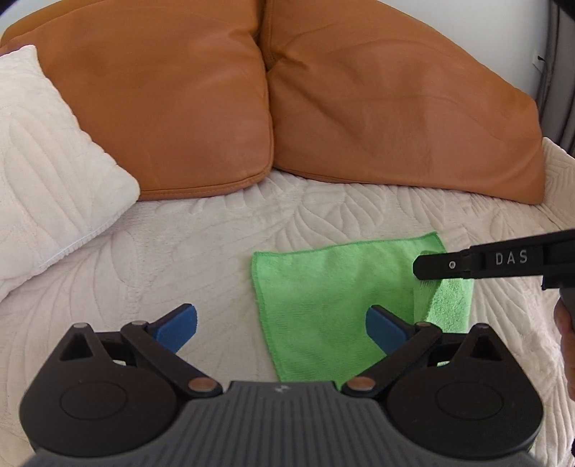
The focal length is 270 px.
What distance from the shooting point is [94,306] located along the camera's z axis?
0.611ft

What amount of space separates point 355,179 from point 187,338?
1.157 feet

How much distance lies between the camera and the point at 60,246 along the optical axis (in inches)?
7.43

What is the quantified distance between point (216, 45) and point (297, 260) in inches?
12.84

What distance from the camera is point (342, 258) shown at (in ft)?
0.887

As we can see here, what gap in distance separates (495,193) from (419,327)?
63.2 cm

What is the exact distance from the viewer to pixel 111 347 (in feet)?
0.260

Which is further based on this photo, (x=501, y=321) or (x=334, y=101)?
(x=334, y=101)

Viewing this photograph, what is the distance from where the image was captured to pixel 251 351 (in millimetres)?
189

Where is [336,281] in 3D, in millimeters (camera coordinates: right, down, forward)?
(49, 36, 245)

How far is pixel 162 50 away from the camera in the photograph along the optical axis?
0.277 metres

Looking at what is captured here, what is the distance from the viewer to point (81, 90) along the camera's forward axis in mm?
254

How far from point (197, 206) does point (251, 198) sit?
6.9cm

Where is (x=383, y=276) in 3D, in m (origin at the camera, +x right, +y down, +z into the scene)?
(0.099, 0.034, 0.254)

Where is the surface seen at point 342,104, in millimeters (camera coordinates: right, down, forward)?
(92, -216, 374)

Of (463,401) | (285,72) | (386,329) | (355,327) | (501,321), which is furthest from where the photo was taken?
(285,72)

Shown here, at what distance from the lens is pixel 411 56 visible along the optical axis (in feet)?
1.215

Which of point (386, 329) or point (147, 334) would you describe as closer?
point (147, 334)

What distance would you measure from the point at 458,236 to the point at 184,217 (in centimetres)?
37.8

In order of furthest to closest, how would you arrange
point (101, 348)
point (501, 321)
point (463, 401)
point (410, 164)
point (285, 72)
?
point (410, 164), point (285, 72), point (501, 321), point (101, 348), point (463, 401)

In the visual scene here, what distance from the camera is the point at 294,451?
0.130 feet

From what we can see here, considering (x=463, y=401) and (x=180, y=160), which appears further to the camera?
(x=180, y=160)

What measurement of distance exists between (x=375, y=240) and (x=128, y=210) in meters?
0.297
